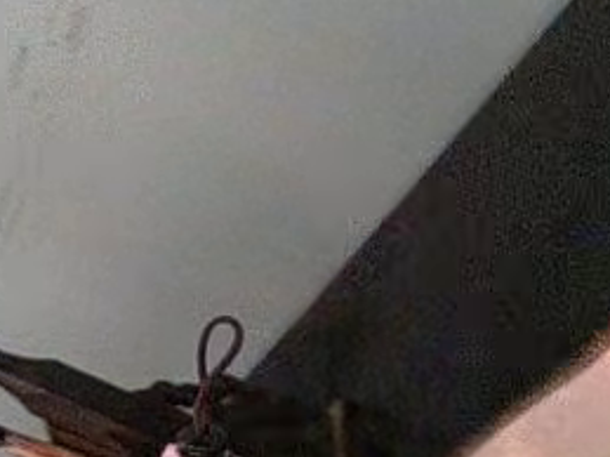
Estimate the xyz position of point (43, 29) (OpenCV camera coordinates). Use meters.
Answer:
(-0.111, -0.085, 0.383)

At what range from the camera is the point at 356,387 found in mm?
402

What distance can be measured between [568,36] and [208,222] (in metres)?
0.180

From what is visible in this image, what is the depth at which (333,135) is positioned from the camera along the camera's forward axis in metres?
0.422

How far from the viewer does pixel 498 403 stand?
0.313 metres

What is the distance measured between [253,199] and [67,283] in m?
0.112

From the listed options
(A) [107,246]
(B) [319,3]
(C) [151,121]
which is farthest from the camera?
(A) [107,246]

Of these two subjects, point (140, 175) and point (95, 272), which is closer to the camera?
point (140, 175)

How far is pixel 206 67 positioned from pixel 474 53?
4.36 inches

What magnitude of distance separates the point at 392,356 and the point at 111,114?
0.161 meters

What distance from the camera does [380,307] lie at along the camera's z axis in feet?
1.348

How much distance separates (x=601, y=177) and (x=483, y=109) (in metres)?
0.093

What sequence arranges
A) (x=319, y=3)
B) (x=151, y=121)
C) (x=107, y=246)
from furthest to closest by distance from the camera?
1. (x=107, y=246)
2. (x=151, y=121)
3. (x=319, y=3)

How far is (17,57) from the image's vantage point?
15.37 inches

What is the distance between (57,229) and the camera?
1.477 feet

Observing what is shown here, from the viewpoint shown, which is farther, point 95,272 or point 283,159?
point 95,272

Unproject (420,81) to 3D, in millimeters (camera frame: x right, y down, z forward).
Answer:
(47, -62, 407)

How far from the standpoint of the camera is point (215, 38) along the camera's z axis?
39.0 cm

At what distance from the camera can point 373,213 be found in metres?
0.448

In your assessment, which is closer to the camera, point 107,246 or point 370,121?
point 370,121

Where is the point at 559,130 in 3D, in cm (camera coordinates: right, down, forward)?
(8.8, -3.4, 34.8)

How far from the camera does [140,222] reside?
450 mm

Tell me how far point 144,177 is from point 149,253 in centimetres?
4.7
